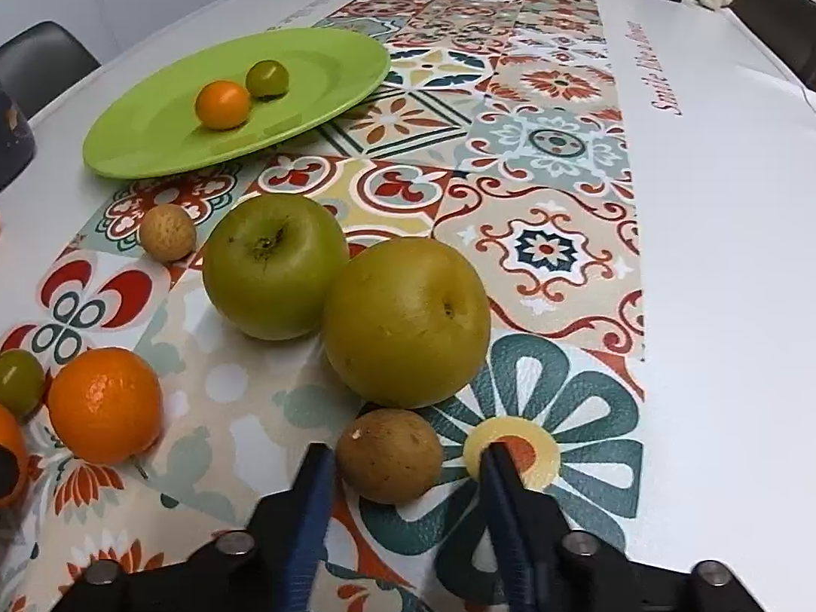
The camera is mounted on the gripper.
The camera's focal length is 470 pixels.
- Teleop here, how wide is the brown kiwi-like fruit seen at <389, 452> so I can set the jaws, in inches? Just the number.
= 1.1
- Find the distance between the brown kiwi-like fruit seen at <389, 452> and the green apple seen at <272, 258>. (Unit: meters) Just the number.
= 0.065
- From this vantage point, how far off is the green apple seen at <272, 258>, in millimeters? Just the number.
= 132
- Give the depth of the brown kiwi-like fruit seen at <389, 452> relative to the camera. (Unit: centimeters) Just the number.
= 11.2
